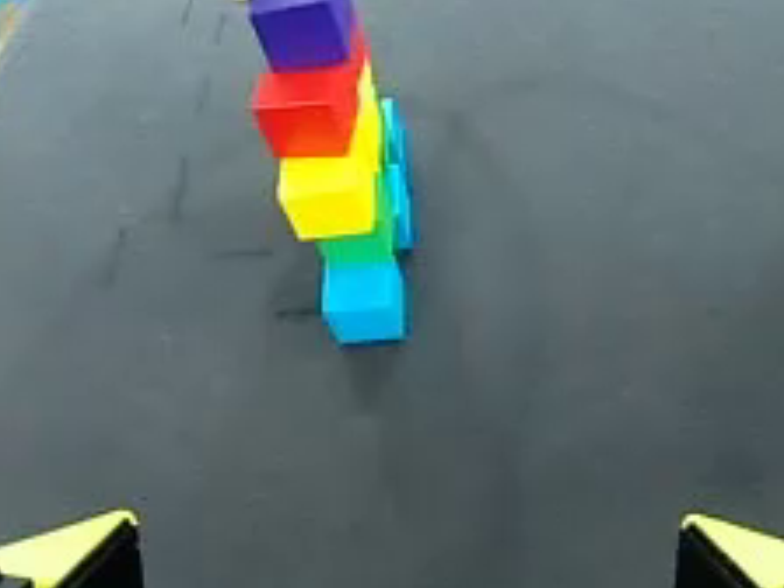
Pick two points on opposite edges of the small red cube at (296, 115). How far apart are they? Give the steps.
Real size ≈ 3.8 cm
Edges: (262, 132), (357, 87)
Size in pixels = sqrt((357 - 262)^2 + (132 - 87)^2) = 105 px
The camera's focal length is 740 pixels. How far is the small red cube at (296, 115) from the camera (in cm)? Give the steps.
Distance from the camera = focal length * real size / size in pixels = 740 * 3.8 / 105 = 26.8 cm
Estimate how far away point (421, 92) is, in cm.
41.6
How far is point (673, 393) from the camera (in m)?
0.295
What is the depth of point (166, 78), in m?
0.467
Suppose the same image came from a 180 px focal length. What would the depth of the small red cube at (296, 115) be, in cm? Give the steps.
Distance from the camera = focal length * real size / size in pixels = 180 * 3.8 / 105 = 6.5 cm
